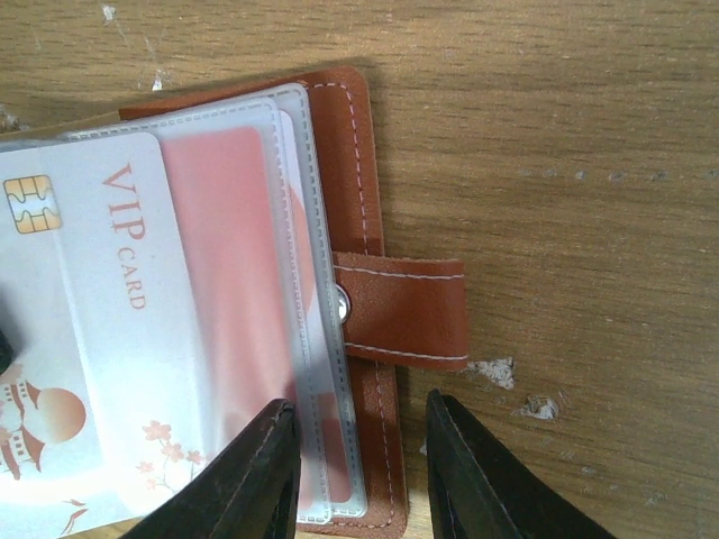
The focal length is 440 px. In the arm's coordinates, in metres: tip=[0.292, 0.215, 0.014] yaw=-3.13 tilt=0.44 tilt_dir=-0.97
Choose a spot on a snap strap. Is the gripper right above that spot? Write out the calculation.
Snap strap: pixel (410, 312)
Going straight down, the gripper lands at: (363, 422)
Offset right in the image: about 0.011 m
Offset up in the image: about 0.025 m
Image right, in the arm's axes = (cos(yaw), sin(yaw)) = (cos(-3.13), sin(-3.13)) = (-1.000, -0.012)
Image up, in the arm's axes = (-sin(yaw), cos(yaw)) = (0.012, -1.000)
Move = offset right * image right + offset up * image up = 0.011 * (-1.000, -0.012) + 0.025 * (0.012, -1.000) = (-0.011, -0.025) m
Target = tip + move = (0.292, 0.215) + (-0.011, -0.025) = (0.281, 0.190) m
Length of the move = sqrt((-0.011)^2 + (-0.025)^2) = 0.027 m
Lined up (within 0.02 m)? 0.027 >= 0.02, so no
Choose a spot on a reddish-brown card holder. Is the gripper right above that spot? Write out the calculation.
Reddish-brown card holder: pixel (362, 168)
Going straight down, the gripper lands at: (363, 422)
Offset right in the image: about 0.001 m
Offset up in the image: about 0.053 m
Image right, in the arm's axes = (cos(yaw), sin(yaw)) = (cos(-3.13), sin(-3.13)) = (-1.000, -0.012)
Image up, in the arm's axes = (-sin(yaw), cos(yaw)) = (0.012, -1.000)
Move = offset right * image right + offset up * image up = 0.001 * (-1.000, -0.012) + 0.053 * (0.012, -1.000) = (0.000, -0.053) m
Target = tip + move = (0.292, 0.215) + (0.000, -0.053) = (0.292, 0.162) m
Length of the move = sqrt(0.000^2 + (-0.053)^2) = 0.053 m
Lined up (within 0.02 m)? 0.053 >= 0.02, so no
